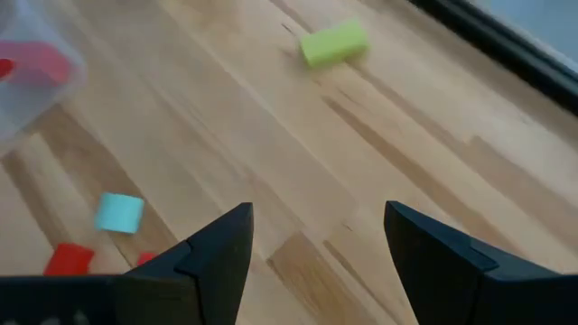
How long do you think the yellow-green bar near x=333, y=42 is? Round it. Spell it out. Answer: six centimetres
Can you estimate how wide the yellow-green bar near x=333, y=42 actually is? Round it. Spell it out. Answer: three centimetres
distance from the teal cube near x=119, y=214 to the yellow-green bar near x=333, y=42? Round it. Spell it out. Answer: twenty-four centimetres
